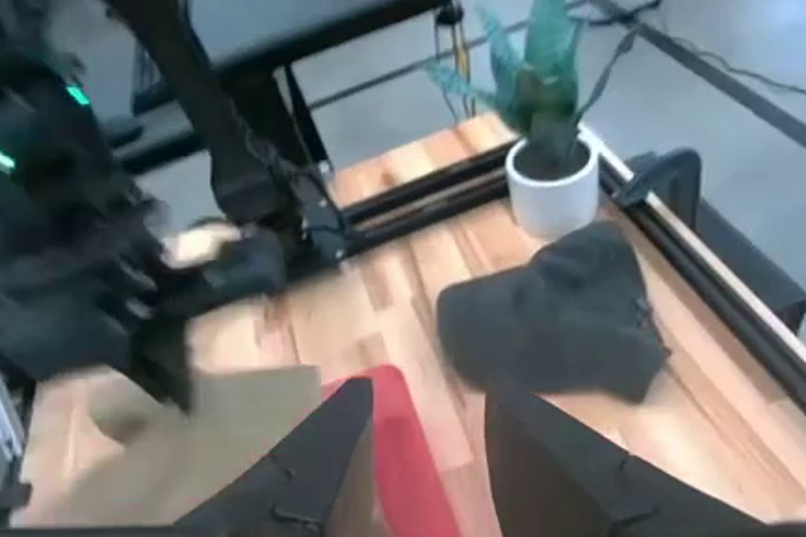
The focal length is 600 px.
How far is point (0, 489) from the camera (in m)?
0.649
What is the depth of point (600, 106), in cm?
226.4
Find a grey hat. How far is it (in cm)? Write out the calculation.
Position in the image: (559, 314)
Opposite edges: (453, 371), (649, 300)
Size in pixels = √((649 - 453)² + (371 - 300)²) = 208 px
True size ≈ 19.6 cm
Distance = focal length · true size / size in pixels = 600 · 19.6 / 208 = 56.5 cm
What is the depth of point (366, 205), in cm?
77.7
